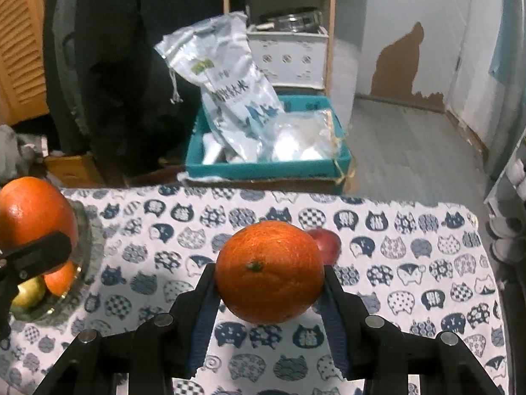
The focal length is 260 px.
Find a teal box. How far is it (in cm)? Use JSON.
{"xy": [294, 102], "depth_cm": 68.4}
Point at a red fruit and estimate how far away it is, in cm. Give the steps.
Pixel: (327, 240)
Endpoints: (319, 228), (336, 259)
Size in the image = sqrt((336 - 319)**2 + (259 - 228)**2) = 35 px
True size ~ 4.4 cm
Distance = focal length * true size / size in the image = 260 * 4.4 / 35 = 32.7 cm
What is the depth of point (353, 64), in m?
0.927
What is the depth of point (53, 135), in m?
0.817
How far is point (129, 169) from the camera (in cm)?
88.2
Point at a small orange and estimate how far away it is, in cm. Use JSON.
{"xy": [271, 267], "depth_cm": 8.9}
